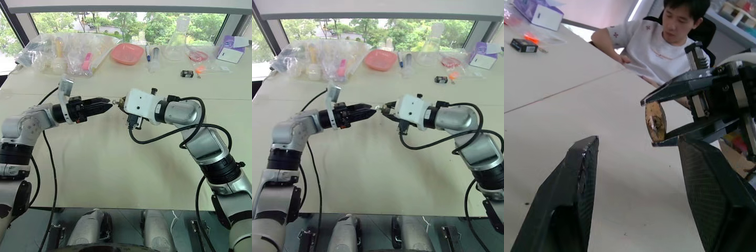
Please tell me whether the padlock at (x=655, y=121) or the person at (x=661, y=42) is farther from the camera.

the person

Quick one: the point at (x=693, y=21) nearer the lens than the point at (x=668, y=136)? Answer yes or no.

no

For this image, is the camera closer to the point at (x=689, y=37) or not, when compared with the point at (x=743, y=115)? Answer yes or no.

no

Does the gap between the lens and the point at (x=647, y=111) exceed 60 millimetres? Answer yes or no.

yes

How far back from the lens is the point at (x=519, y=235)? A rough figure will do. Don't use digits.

fifty-four millimetres

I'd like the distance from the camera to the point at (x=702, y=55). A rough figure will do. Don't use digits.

one hundred seventy-eight millimetres

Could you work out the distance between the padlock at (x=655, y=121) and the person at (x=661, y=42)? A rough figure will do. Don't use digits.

eight hundred ninety-nine millimetres

